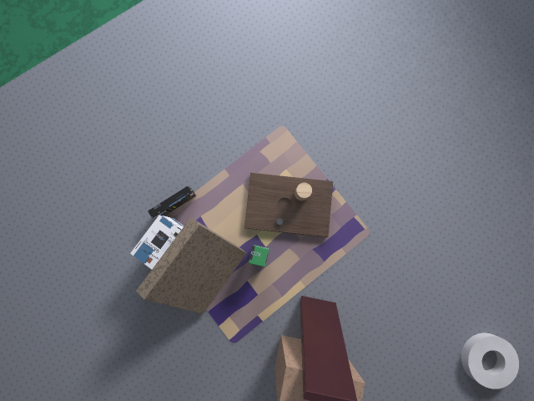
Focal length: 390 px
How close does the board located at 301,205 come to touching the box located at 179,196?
7.6 cm
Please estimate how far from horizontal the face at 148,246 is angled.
0°
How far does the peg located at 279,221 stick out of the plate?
0.6 cm
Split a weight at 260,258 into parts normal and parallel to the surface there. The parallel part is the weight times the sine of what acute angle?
0°
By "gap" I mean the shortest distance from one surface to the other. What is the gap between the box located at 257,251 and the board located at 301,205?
2.2 cm
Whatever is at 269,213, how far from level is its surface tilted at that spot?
0°
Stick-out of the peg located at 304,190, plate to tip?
3.6 cm
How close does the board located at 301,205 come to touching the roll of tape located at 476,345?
24.4 cm
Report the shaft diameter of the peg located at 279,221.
0.9 cm
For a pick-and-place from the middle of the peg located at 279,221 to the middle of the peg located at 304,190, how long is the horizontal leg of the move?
5.2 cm
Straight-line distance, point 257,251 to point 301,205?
10.3 cm
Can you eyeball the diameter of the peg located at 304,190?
2.1 cm
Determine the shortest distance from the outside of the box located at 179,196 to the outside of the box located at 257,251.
11.1 cm
